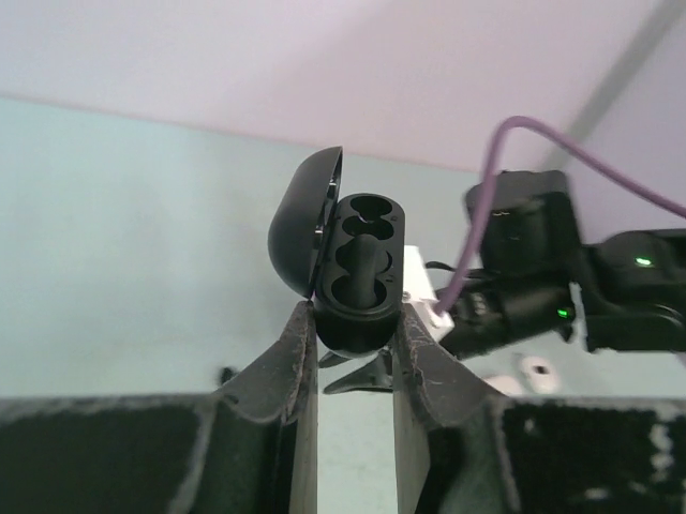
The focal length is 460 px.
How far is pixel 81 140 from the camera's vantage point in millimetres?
620

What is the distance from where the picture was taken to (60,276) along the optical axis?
1.530 ft

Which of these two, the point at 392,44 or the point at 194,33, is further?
the point at 392,44

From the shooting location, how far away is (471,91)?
842 millimetres

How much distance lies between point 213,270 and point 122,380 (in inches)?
6.42

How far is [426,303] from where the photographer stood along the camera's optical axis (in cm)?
26.1

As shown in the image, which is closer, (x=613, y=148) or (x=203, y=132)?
(x=203, y=132)

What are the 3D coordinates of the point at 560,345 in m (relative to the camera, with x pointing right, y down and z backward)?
(0.323, 0.131, -0.664)

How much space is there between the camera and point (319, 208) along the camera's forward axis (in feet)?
0.411

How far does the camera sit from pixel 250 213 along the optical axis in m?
0.636

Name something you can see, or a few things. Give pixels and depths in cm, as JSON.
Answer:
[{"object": "black charging case", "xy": [358, 269], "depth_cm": 12.5}]

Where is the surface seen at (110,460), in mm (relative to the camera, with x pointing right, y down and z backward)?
(-16, 14, -33)

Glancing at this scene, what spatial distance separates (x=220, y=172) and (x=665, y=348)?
57.9 centimetres

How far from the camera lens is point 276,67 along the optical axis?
0.709 metres

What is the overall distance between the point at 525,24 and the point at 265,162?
50.6 cm

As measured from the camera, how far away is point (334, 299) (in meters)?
0.122

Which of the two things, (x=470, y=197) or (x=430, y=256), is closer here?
(x=470, y=197)

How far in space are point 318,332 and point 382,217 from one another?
0.156ft
